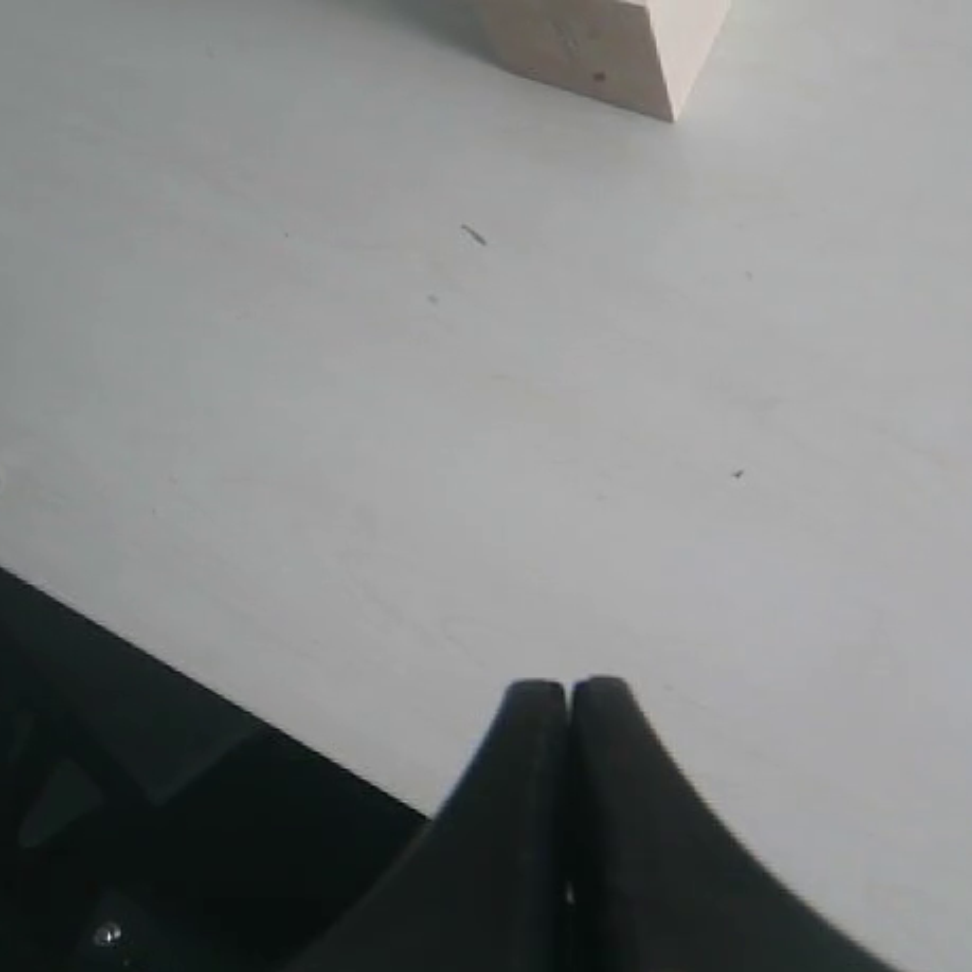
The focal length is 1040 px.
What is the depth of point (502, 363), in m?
0.424
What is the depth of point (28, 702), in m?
0.463
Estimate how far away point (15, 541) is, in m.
0.466
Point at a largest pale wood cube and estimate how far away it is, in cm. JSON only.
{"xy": [632, 54], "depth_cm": 38.4}
